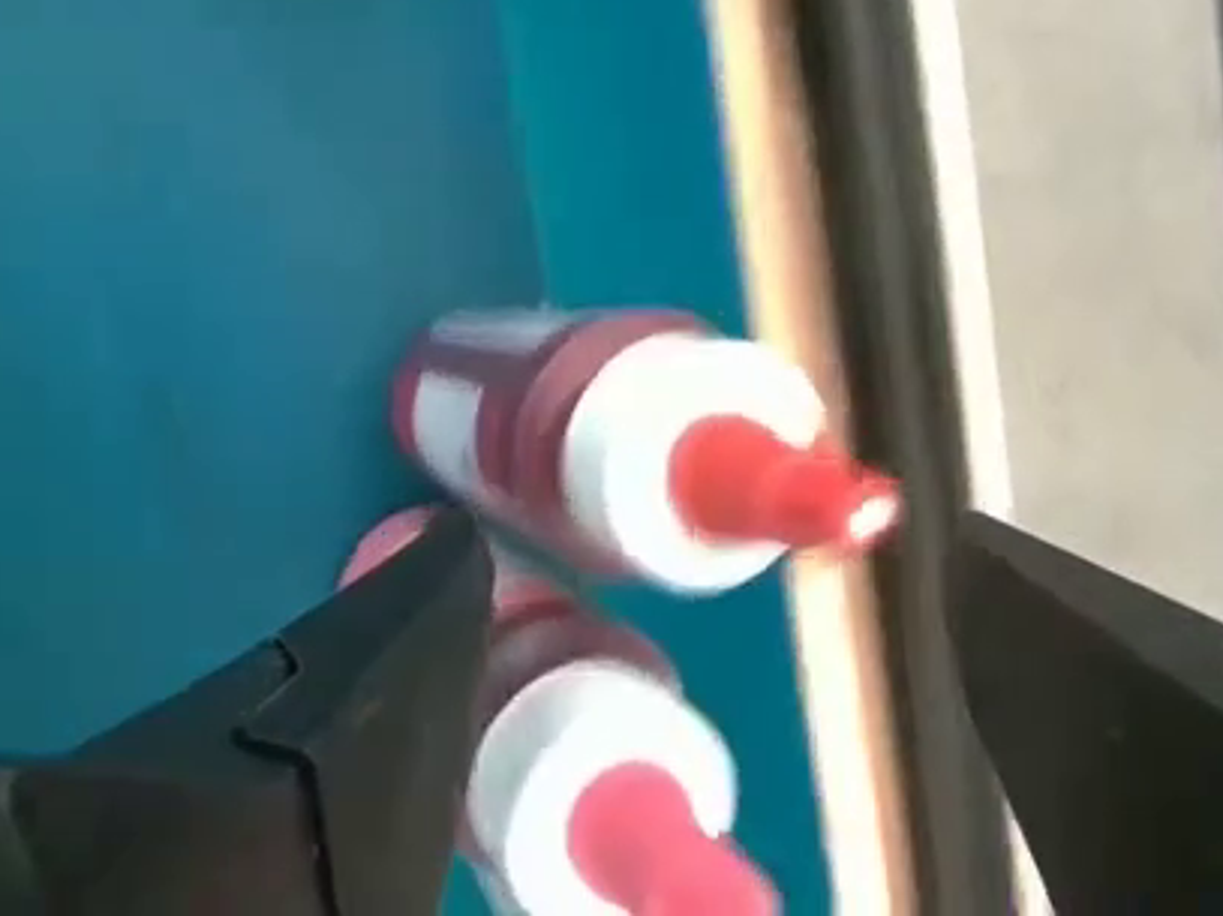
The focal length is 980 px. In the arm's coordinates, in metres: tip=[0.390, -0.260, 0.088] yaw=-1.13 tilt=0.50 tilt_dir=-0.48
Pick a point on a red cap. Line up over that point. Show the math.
Red cap: pixel (758, 491)
Spot straight below the gripper: (720, 547)
Error right in the image ≈ 0.001 m
Error up in the image ≈ 0.007 m
Image right, in the arm's axes = (cos(yaw), sin(yaw)) = (cos(-1.13), sin(-1.13)) = (0.427, -0.904)
Image up, in the arm's axes = (-sin(yaw), cos(yaw)) = (0.904, 0.427)
Move = error right × image right + error up × image up = 0.001 × (0.427, -0.904) + 0.007 × (0.904, 0.427) = (0.007, 0.002) m
Target = tip + move = (0.390, -0.260) + (0.007, 0.002) = (0.397, -0.258) m
Length of the move = √(0.007² + 0.002²) = 0.007 m
Lined up to begin with (within 0.02 m)? 0.007 < 0.02, so yes
